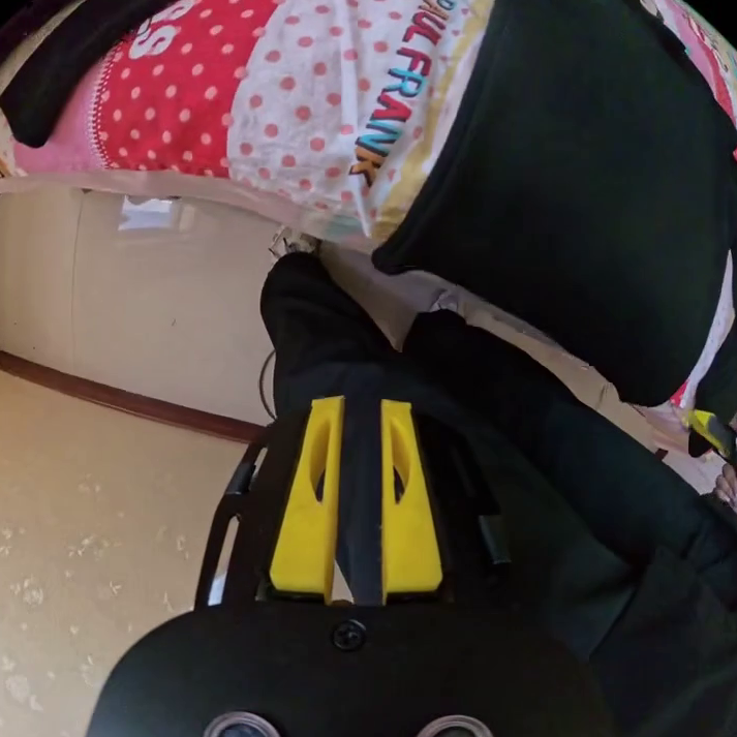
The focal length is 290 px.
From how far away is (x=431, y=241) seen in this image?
0.694 ft

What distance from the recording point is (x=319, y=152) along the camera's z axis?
0.16 meters

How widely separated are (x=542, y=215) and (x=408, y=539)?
0.23 metres

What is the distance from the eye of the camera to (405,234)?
0.21 meters

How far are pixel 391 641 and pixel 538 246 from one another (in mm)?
256

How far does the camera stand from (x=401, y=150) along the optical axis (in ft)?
0.54

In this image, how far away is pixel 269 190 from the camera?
196 millimetres

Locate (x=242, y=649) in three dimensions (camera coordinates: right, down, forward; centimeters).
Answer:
(-2.4, 5.2, 3.5)

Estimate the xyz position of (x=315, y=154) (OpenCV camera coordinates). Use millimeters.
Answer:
(-32, -139, 162)

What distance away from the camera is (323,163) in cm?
16.7

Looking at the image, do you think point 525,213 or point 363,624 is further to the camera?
point 525,213

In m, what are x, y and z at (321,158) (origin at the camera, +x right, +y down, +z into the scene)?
(-0.029, -0.137, 0.164)

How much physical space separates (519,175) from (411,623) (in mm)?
243

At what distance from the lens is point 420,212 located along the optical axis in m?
0.19

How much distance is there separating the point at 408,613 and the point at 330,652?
0.02m

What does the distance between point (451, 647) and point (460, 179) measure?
0.751 feet

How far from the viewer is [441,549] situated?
63mm

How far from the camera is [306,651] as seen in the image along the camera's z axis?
0.04 meters

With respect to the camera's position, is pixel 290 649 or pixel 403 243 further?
pixel 403 243

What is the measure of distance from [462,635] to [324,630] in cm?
2.7

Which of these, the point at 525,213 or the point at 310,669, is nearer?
the point at 310,669
